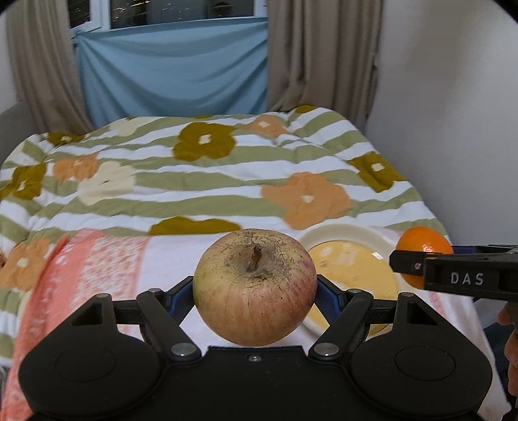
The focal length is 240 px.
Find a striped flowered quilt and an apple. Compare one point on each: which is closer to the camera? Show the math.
Striped flowered quilt: at (292, 171), depth: about 80.7 cm
Apple: at (254, 282), depth: about 11.1 cm
Depths: 11.1 < 80.7
Answer: apple
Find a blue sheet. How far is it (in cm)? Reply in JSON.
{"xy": [184, 69], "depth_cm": 114.0}
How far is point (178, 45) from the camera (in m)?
1.030
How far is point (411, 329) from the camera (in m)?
0.062
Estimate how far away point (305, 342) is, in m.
0.263
